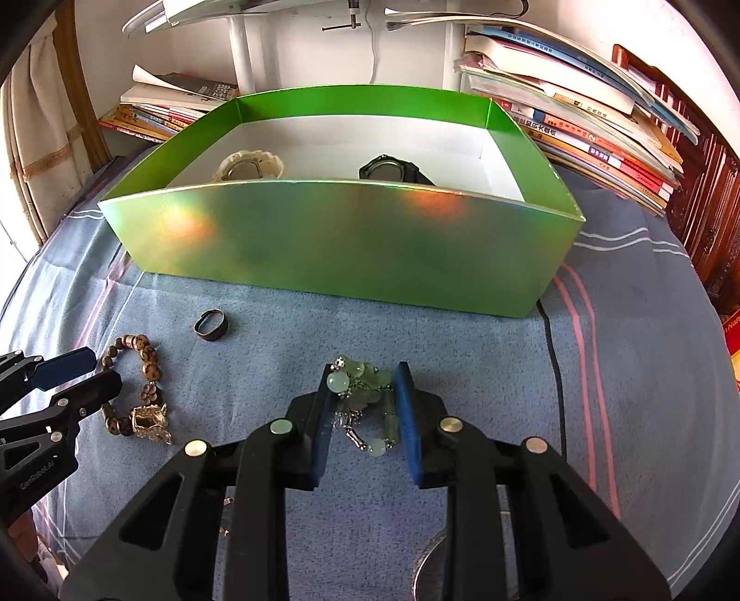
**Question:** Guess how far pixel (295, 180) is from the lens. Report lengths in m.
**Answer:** approx. 0.098 meters

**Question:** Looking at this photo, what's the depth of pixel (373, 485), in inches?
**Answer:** approx. 3.9 inches

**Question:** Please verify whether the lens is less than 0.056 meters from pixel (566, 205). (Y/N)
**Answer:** N

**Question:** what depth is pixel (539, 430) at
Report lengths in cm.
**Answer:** approx. 10.7 centimeters

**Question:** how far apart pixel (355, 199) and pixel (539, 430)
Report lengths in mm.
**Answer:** approx. 131 millimeters

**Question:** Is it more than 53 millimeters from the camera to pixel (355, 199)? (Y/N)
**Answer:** Y

